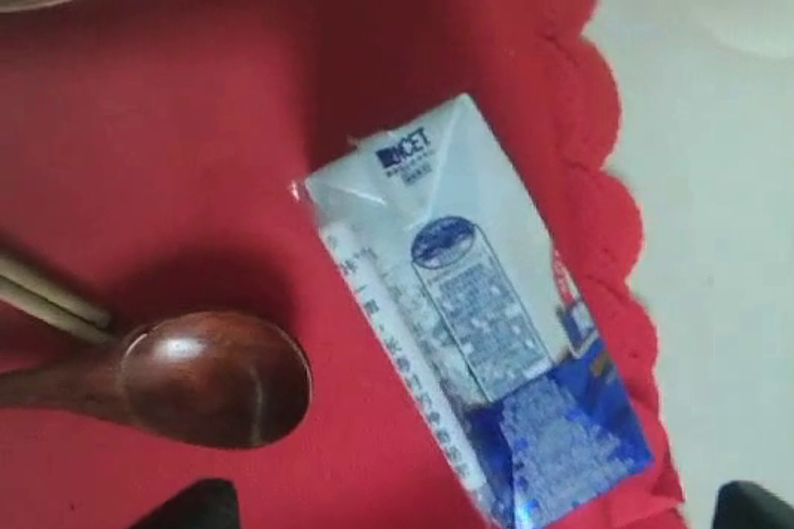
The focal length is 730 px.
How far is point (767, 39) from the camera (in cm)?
22.3
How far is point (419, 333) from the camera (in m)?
0.167
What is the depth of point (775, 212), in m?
0.235
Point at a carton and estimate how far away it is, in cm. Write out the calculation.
Pixel: (477, 315)
Edge pixels: (377, 133), (589, 503)
Size in the image = √((589 - 377)² + (503 - 133)²) = 426 px
Physical size ≈ 10.2 cm
Depth = focal length · physical size / size in the image = 730 · 10.2 / 426 = 17.5 cm
